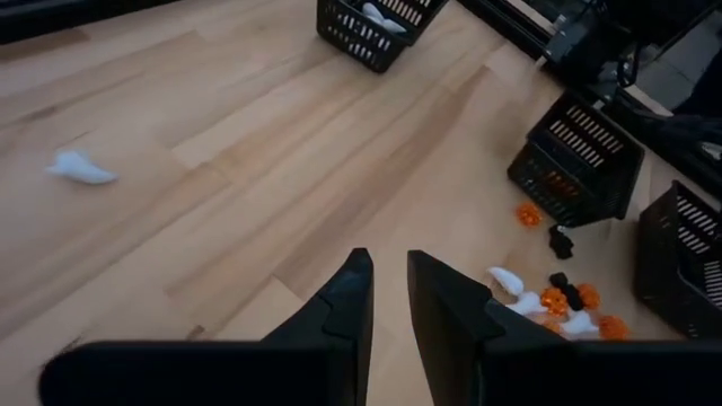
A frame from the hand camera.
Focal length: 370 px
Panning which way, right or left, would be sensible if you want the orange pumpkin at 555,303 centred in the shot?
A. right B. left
A
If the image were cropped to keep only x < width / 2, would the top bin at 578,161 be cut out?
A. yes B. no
A
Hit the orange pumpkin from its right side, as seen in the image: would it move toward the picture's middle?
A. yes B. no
A
